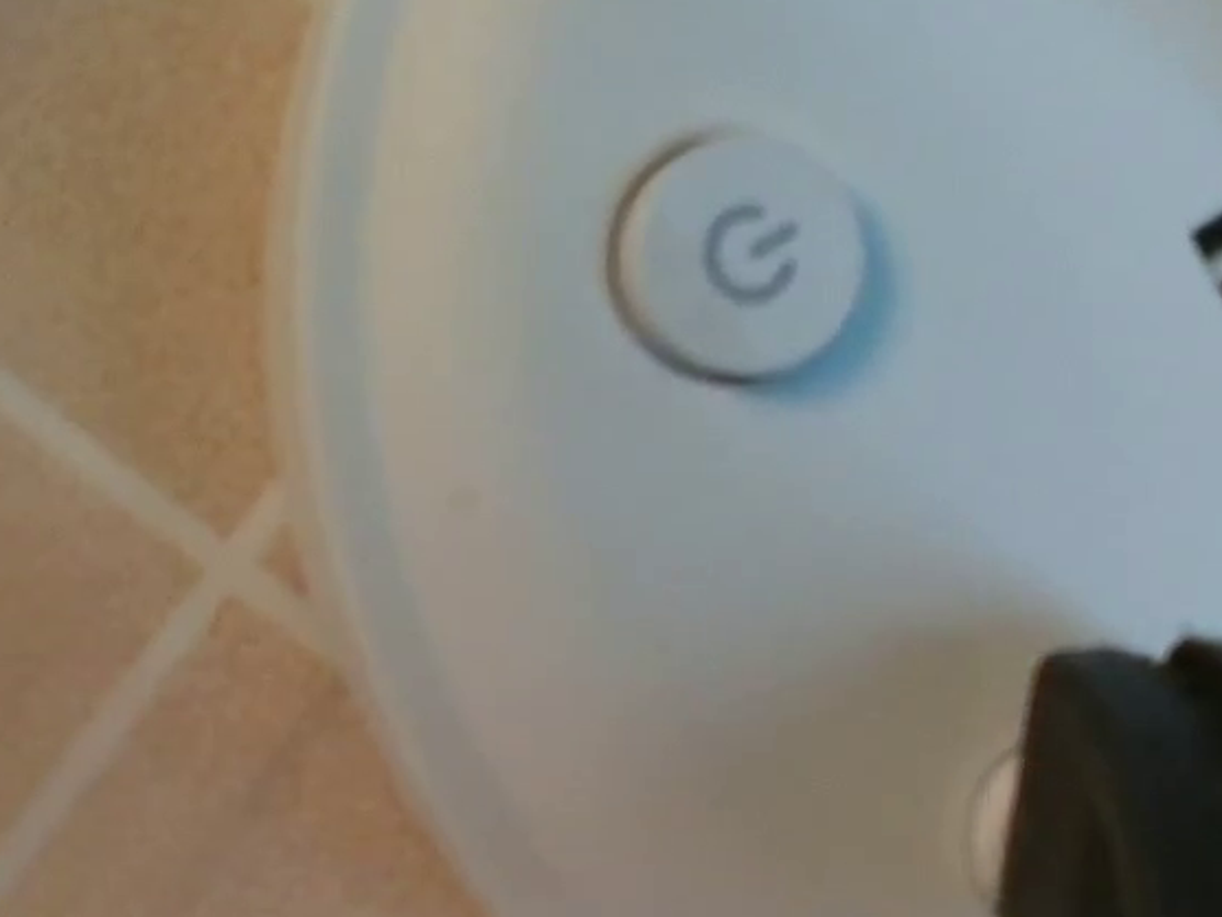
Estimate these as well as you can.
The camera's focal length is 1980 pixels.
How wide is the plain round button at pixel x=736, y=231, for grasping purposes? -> Somewhere near 1.6 centimeters.
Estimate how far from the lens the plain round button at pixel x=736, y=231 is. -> Estimated at 12.1 centimeters.
